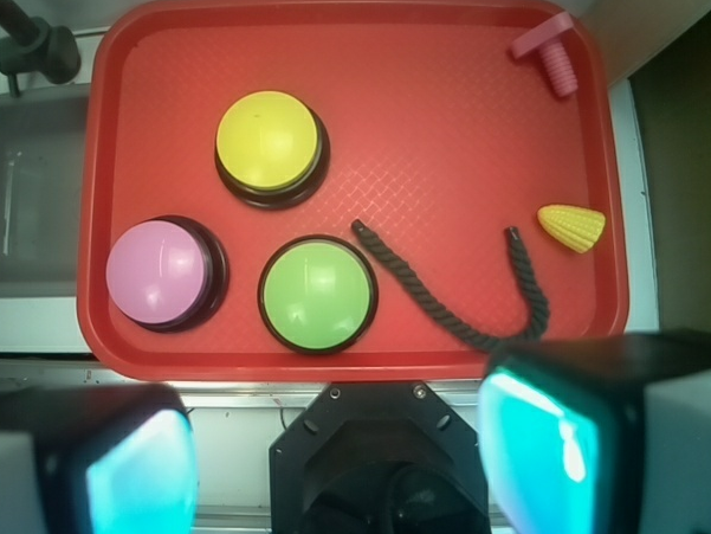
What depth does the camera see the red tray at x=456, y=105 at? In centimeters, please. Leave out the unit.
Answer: 30.9
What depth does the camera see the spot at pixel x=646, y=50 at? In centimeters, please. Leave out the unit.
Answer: 26.7
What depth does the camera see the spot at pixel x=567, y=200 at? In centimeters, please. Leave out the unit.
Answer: 30.7
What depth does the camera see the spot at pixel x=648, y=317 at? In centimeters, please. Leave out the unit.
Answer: 30.5
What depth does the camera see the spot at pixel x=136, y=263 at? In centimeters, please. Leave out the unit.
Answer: 25.2
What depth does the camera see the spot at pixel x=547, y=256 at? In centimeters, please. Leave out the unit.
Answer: 30.1
